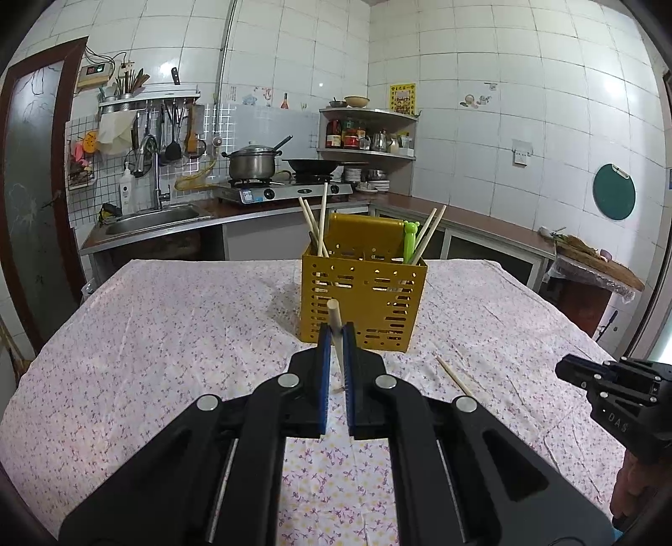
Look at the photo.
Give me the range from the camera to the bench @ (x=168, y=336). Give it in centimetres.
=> 31.1cm.
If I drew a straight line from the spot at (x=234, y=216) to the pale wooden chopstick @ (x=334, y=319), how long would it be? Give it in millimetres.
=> 986mm.
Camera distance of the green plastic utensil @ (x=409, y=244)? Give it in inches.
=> 13.9in.
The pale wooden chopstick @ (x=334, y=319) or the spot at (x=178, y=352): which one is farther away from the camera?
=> The spot at (x=178, y=352).
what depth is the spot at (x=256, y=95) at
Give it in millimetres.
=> 1352mm.
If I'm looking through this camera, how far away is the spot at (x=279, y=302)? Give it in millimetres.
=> 431mm.
